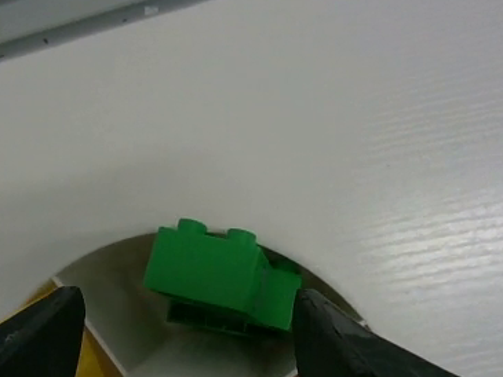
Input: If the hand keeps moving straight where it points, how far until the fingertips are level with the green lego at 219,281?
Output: About 11 mm, forward only.
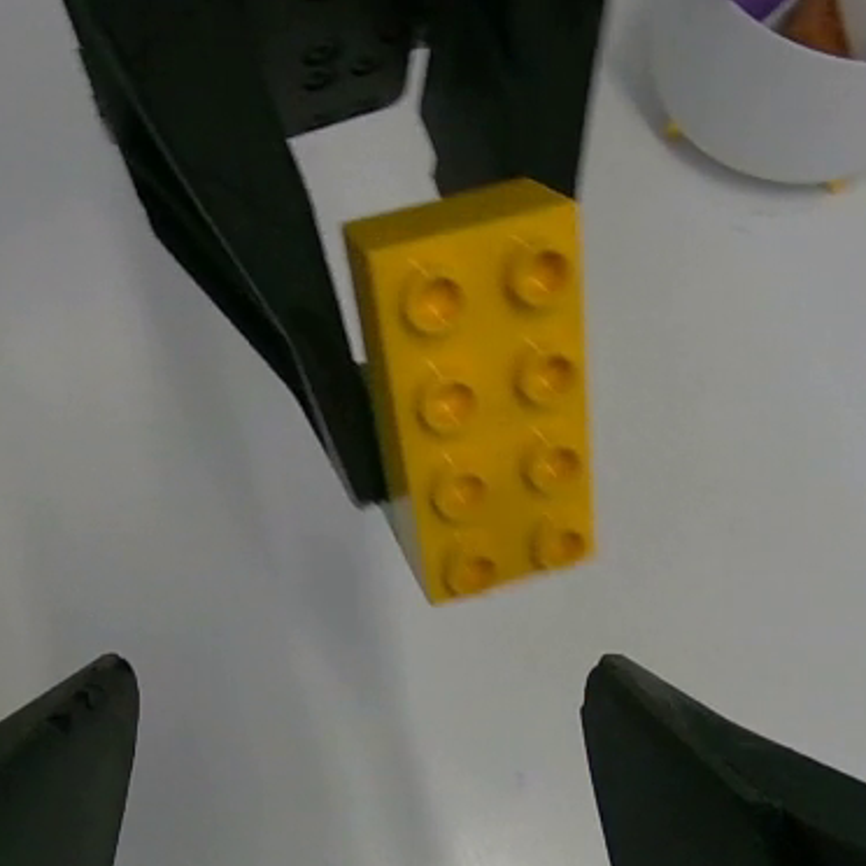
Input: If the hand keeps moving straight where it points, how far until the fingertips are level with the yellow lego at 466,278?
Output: About 32 mm, forward only.
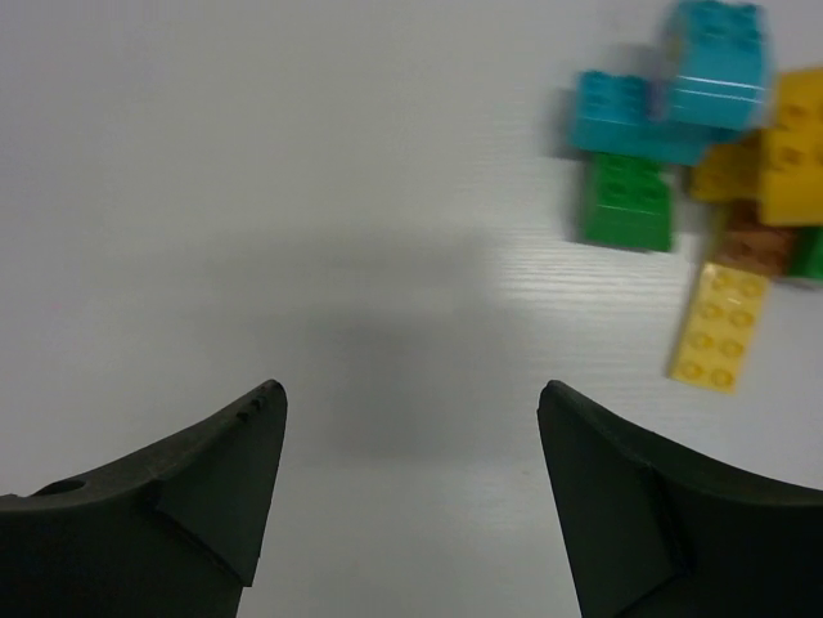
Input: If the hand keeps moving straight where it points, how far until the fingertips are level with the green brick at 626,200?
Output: About 110 mm, forward only.
